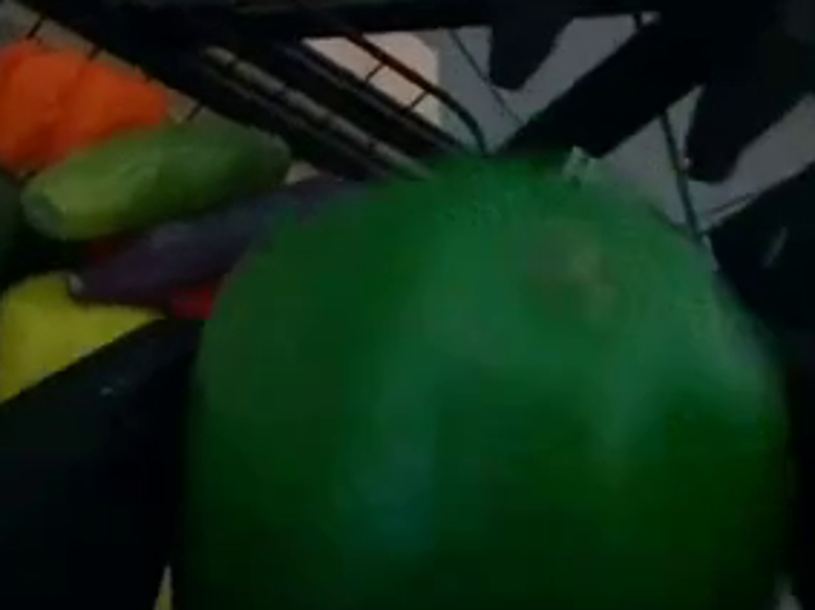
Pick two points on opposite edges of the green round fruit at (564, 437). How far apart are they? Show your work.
Actual size ≈ 5.4 cm
Opposite edges: (188, 437), (784, 437)
Apparent size = 784 − 188 = 596 px
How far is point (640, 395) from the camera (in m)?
0.08
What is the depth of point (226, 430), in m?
0.08
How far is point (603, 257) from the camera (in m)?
0.08
